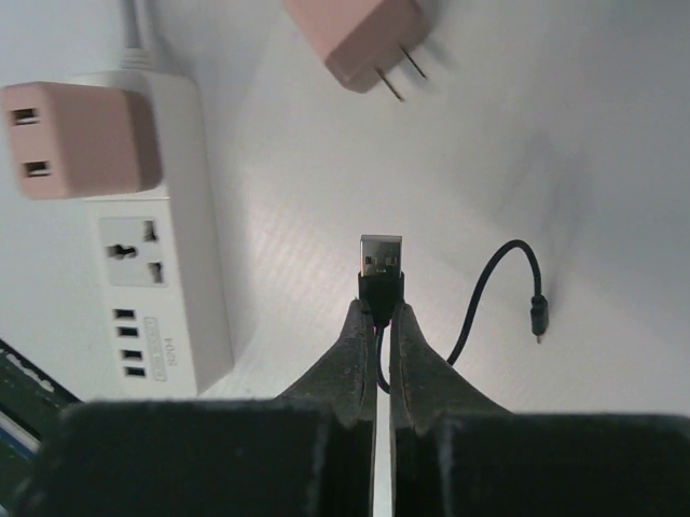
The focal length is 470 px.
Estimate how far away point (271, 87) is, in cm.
21.2
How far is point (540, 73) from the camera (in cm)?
18.3
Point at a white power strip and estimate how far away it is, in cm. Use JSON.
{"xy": [155, 232], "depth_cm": 21.0}
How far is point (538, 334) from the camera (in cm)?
20.6
